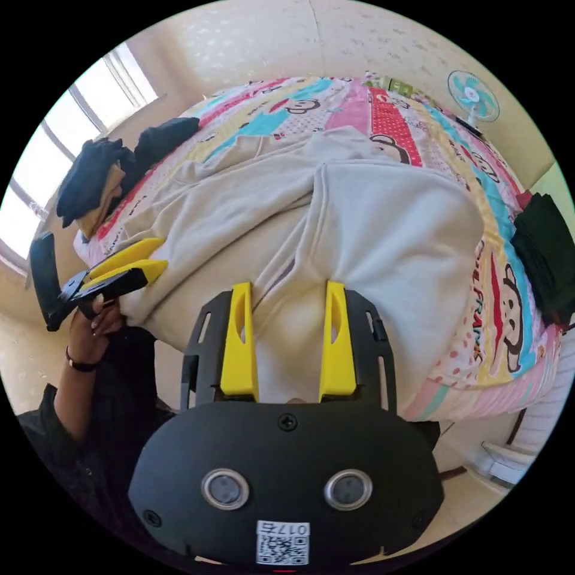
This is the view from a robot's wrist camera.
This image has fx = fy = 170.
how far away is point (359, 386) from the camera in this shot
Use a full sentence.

Point (359, 386) lies at roughly 6.1 centimeters from the camera.

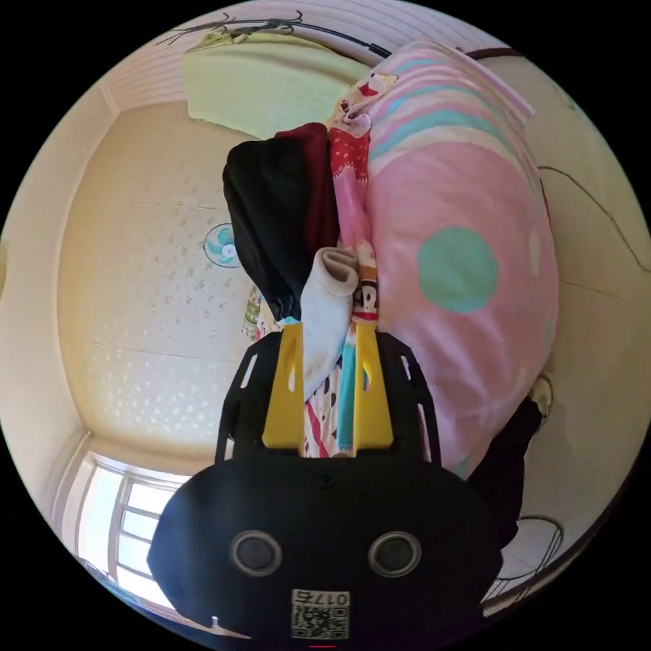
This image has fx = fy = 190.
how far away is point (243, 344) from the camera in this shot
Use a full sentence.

Point (243, 344) lies at roughly 178.2 centimeters from the camera.

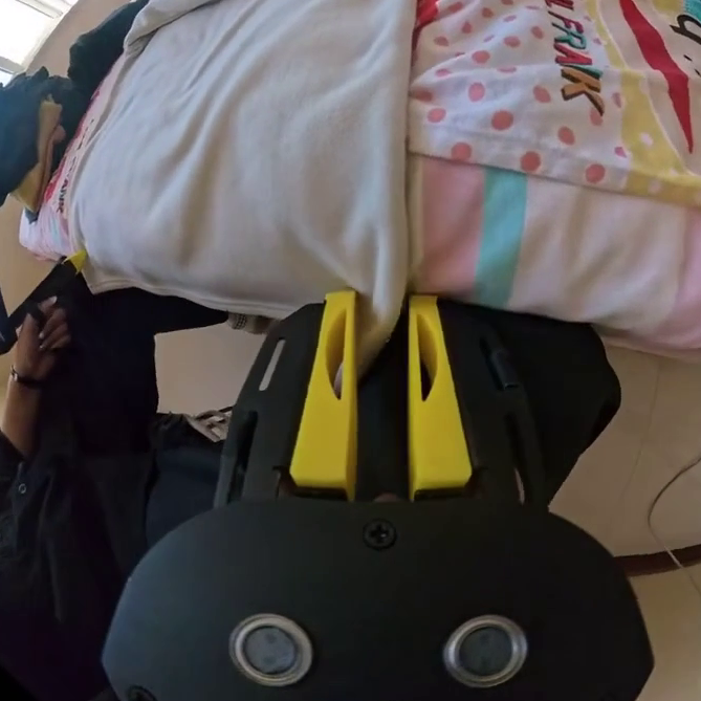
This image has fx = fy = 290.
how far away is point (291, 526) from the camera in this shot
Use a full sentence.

Point (291, 526) lies at roughly 5.1 centimeters from the camera.

